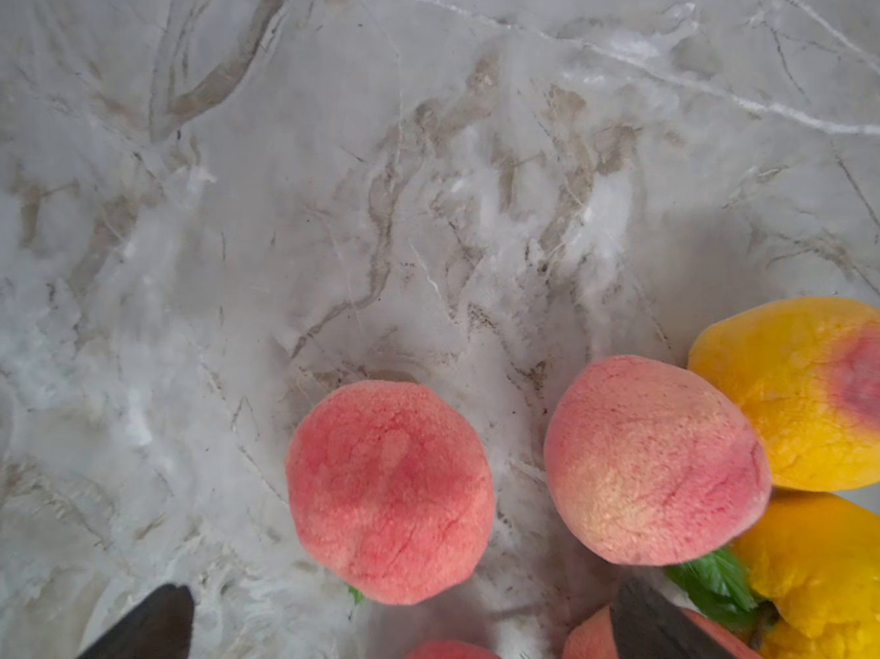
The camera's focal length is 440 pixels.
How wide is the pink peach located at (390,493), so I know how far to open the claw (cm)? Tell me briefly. Something like 6.2 centimeters.
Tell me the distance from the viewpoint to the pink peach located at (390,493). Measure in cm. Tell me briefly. The depth is 12.7 centimeters.
